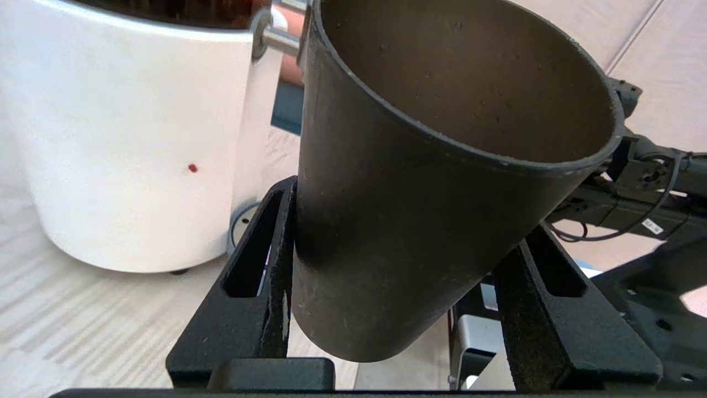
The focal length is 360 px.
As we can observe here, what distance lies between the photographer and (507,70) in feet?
0.35

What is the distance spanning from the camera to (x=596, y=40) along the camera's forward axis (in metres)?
1.09

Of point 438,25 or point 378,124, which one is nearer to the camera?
point 378,124

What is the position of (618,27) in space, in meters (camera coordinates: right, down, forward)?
(0.794, -0.521, 1.057)

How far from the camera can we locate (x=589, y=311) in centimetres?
7.9

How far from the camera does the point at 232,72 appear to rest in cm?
25.9

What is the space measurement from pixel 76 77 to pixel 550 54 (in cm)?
26.2

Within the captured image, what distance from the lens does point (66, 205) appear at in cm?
28.6

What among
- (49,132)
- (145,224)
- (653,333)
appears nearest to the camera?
(653,333)

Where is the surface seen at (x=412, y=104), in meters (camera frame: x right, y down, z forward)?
(0.020, -0.034, 0.124)

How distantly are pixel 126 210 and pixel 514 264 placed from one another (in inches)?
11.56

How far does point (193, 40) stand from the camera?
0.23 meters

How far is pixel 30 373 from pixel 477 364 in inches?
17.31

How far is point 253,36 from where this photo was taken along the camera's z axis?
0.858 feet

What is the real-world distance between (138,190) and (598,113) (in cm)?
29.5

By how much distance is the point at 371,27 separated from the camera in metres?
0.10

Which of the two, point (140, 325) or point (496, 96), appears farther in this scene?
point (140, 325)

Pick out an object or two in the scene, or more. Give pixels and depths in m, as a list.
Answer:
- tap [276, 35]: 0.274 m
